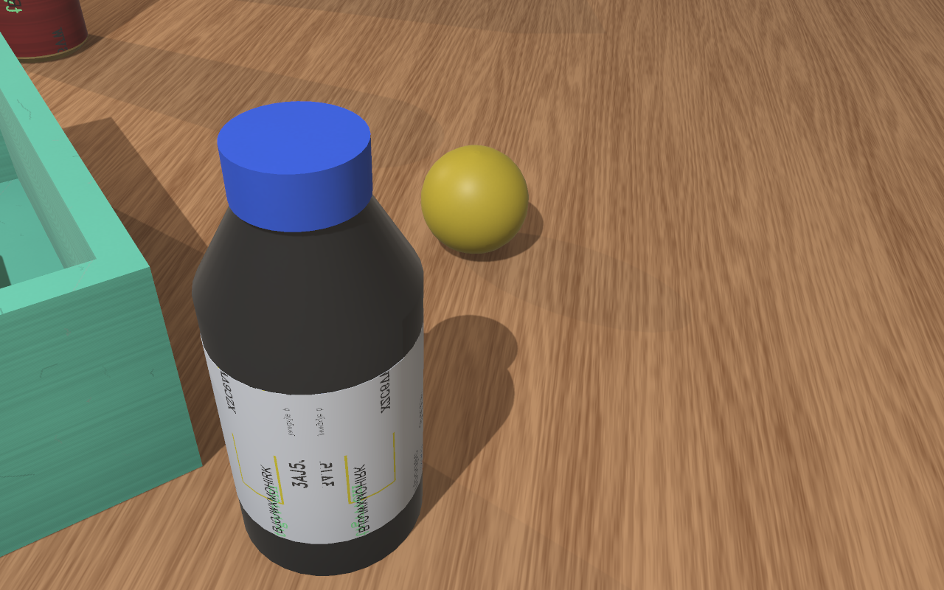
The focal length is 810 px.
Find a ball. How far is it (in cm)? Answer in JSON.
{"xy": [474, 199], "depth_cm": 30.1}
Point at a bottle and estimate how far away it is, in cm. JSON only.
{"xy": [314, 341], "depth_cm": 16.5}
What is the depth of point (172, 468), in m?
0.236
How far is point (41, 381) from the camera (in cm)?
19.4
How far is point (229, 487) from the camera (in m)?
0.237
